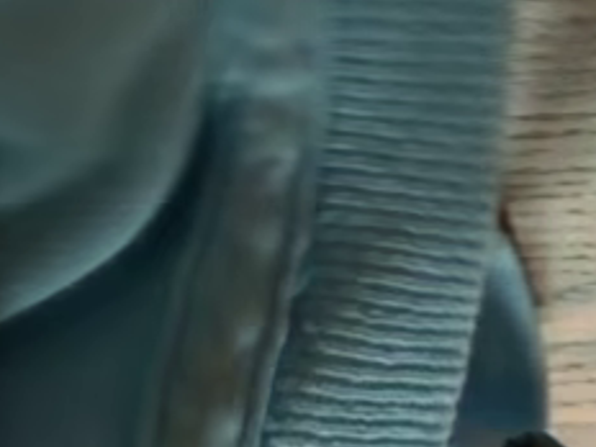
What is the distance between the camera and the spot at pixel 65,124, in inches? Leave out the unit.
3.6
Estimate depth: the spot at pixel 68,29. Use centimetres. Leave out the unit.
8.6
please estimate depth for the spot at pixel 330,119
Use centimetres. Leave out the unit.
8.4
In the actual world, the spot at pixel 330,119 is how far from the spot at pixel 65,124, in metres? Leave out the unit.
0.030
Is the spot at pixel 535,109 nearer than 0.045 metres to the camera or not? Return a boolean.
False
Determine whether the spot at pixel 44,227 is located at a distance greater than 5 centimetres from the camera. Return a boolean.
True
